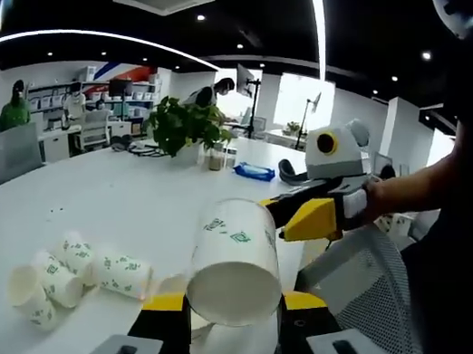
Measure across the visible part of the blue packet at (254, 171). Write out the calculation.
Real span ≈ 17.0 cm
Opposite edges: (235, 167), (274, 176)
Apparent span = √((274 − 235)² + (176 − 167)²) = 40 px
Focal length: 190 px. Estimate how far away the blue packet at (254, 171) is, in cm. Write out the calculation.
Depth = focal length × real span / apparent span = 190 × 17.0 / 40 = 80.8 cm
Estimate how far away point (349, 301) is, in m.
0.235
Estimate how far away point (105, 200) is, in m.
0.469
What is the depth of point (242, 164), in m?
0.842
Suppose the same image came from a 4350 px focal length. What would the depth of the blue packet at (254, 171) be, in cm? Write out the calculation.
Depth = focal length × real span / apparent span = 4350 × 17.0 / 40 = 1848.8 cm
